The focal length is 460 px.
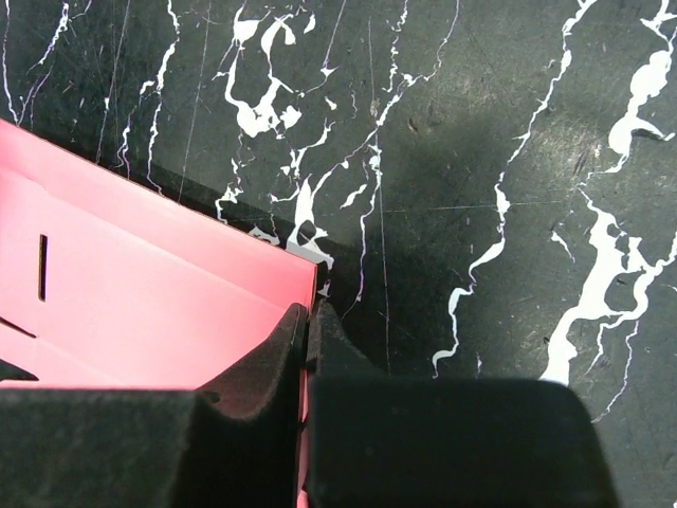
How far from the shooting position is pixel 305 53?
6.13 inches

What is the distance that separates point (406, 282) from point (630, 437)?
9.1cm

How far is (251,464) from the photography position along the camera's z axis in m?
0.052

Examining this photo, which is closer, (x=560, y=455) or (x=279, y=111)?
(x=560, y=455)

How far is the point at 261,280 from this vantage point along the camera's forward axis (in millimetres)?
171

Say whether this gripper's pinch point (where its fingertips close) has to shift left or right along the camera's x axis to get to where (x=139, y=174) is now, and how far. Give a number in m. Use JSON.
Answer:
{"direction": "left", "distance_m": 0.071}

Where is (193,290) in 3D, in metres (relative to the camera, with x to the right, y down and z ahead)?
(-0.058, 0.015, 0.182)

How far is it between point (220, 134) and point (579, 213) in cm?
12.6

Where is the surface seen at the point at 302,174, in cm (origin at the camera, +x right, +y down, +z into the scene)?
(-1.3, -2.9, 16.5)

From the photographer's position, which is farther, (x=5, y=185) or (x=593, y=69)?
(x=5, y=185)

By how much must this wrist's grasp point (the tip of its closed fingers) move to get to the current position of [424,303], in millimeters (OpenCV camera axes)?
(40, -2, 14)

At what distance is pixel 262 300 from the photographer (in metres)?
0.173

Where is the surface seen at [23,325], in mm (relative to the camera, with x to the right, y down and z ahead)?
(-151, 34, 217)

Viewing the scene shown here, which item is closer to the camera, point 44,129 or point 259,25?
point 259,25

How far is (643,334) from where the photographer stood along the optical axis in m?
0.145

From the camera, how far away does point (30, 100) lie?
0.192 meters

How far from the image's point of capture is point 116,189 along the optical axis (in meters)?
0.180

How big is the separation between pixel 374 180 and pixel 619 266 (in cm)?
8.2

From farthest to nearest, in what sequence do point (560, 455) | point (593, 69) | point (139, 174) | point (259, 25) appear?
point (139, 174)
point (259, 25)
point (593, 69)
point (560, 455)

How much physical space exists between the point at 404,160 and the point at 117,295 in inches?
5.24

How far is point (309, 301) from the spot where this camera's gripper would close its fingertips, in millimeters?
19

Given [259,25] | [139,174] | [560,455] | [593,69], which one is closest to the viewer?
[560,455]

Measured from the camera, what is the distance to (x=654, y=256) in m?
0.139

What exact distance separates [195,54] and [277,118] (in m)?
0.039

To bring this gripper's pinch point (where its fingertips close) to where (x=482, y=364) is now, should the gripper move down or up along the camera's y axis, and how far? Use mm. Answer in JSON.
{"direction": "down", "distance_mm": 20}

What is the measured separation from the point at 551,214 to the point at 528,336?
42 mm

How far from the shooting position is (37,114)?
7.58 inches
